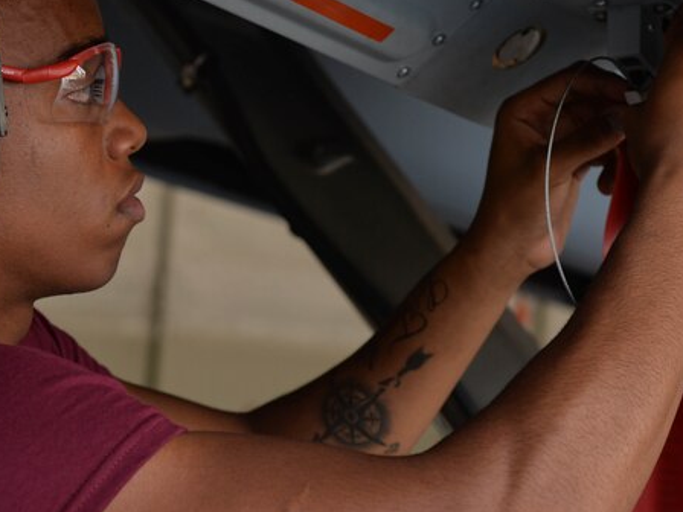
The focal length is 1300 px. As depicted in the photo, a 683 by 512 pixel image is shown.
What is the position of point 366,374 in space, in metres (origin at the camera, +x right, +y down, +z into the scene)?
(0.02, 0.12, 1.32)

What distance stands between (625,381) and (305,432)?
59cm

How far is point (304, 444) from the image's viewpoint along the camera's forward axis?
78 cm

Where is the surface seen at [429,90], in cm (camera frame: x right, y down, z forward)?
(8, -15, 120)

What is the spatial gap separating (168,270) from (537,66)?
7.62 metres

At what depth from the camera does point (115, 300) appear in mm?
8527

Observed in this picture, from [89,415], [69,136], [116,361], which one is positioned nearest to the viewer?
[89,415]

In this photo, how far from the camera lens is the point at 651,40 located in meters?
1.02

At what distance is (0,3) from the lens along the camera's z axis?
36.1 inches

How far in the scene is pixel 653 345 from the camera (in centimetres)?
81

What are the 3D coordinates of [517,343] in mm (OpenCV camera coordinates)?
(208, 104, 1574)

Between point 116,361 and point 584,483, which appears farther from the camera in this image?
point 116,361

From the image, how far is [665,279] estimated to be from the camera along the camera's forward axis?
2.77ft

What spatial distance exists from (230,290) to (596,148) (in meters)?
7.85

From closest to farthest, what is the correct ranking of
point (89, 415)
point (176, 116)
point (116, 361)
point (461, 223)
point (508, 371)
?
1. point (89, 415)
2. point (508, 371)
3. point (176, 116)
4. point (461, 223)
5. point (116, 361)

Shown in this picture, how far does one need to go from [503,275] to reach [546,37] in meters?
0.23

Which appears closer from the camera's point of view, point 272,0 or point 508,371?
point 272,0

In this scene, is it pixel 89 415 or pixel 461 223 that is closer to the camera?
pixel 89 415

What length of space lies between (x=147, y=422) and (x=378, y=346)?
620 mm

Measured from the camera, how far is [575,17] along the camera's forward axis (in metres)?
1.11

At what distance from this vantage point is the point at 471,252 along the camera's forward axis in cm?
125

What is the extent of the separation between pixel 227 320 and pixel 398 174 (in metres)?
7.20

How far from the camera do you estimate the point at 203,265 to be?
8.80 meters
